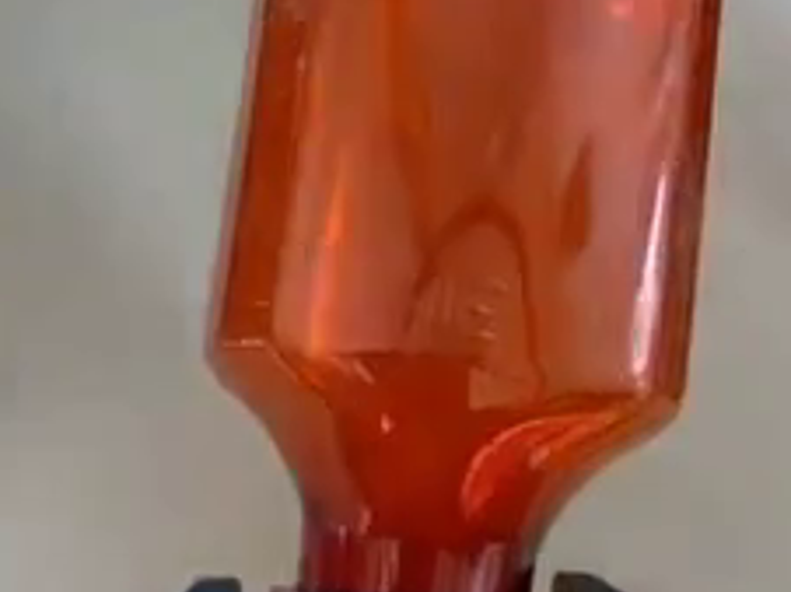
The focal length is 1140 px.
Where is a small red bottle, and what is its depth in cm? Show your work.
Pixel: (470, 159)
Endpoints: (213, 303), (687, 352)
Size in the image = sqrt((687 - 213)^2 + (352 - 303)^2) = 477 px
Physical size: about 3.9 cm
Distance from the camera = focal length * physical size / size in the image = 1140 * 3.9 / 477 = 9.3 cm
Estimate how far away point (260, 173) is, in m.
0.096
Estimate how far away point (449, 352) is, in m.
0.087
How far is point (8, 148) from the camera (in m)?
0.227
